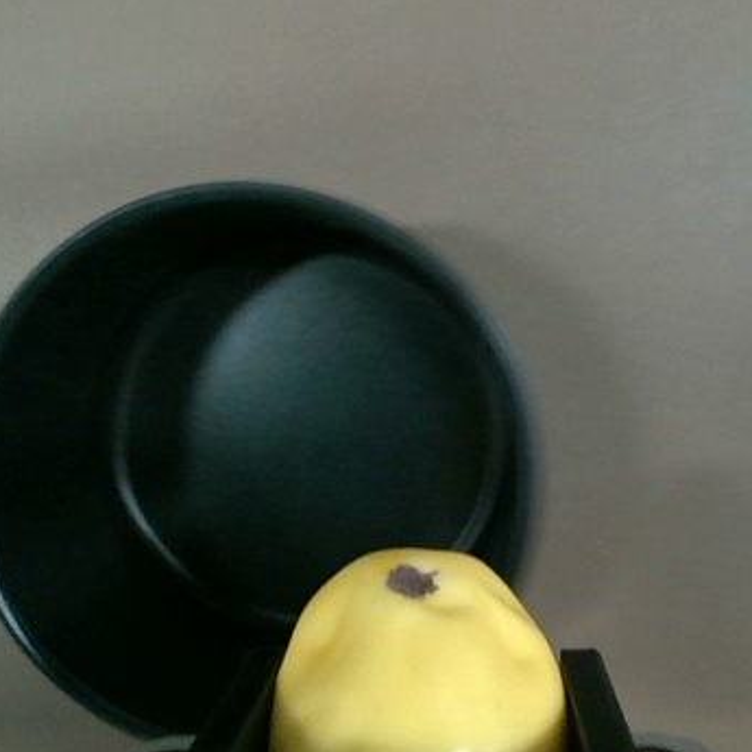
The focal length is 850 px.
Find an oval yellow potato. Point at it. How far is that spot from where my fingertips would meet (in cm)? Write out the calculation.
Where the fingertips would meet: at (424, 687), depth ≈ 16.4 cm
Oval yellow potato: at (419, 713), depth ≈ 11.4 cm
Ahead = object depth − fingertip depth = 11.4 − 16.4 = -5.0 cm
Right of the fingertips ≈ 0.3 cm
Down from the fingertips ≈ -1.5 cm
Straight-line distance = √(ahead² + right² + down²) = √((-5.0)² + 0.3² + (-1.5)²) = 5.2 cm
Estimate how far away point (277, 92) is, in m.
0.314
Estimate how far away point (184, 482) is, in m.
0.326
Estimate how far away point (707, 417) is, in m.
0.319
